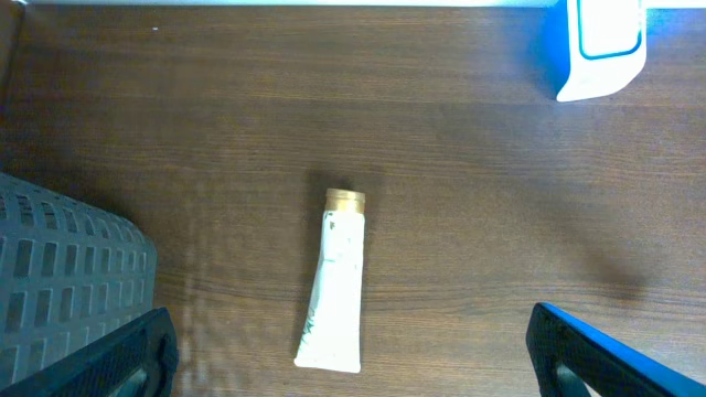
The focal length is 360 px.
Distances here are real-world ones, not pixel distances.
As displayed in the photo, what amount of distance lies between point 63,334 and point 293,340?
228mm

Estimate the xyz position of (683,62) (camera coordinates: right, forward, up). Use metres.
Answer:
(0.449, 0.485, 0.187)

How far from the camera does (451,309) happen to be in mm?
436

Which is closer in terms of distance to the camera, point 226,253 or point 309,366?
point 309,366

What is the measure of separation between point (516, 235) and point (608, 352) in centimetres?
41.4

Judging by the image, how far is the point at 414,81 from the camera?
1.618 ft

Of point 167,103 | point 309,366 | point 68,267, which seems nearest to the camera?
point 68,267

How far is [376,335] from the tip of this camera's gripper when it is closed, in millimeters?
364

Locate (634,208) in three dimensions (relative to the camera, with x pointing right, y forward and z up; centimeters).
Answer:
(35.7, 45.1, -1.2)

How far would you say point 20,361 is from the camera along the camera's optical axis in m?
0.249

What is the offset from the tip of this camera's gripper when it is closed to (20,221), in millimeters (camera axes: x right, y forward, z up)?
(-234, 154, 18)

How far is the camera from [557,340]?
7.8 centimetres

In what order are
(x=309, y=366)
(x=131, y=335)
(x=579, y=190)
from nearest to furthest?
(x=131, y=335)
(x=309, y=366)
(x=579, y=190)

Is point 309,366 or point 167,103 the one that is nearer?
point 309,366

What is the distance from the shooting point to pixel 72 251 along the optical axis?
301 mm

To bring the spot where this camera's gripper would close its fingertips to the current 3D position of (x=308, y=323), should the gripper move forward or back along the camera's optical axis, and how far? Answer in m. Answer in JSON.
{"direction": "forward", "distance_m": 0.325}

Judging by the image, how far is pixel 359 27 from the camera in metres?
0.512

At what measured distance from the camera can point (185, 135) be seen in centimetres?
49.1

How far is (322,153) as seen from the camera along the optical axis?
47.9 centimetres

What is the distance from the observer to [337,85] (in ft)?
1.629

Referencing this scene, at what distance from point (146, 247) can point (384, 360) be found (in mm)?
319

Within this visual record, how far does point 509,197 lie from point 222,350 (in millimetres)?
407

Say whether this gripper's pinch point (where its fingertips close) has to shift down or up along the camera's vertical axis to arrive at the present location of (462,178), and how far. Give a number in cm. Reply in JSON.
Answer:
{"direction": "up", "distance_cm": 6.1}

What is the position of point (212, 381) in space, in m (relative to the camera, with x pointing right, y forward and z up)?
(-0.172, 0.431, -0.220)

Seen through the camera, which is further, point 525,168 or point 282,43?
point 282,43

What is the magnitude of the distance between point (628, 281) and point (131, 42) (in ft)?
2.449

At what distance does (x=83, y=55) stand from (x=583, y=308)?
0.763 meters
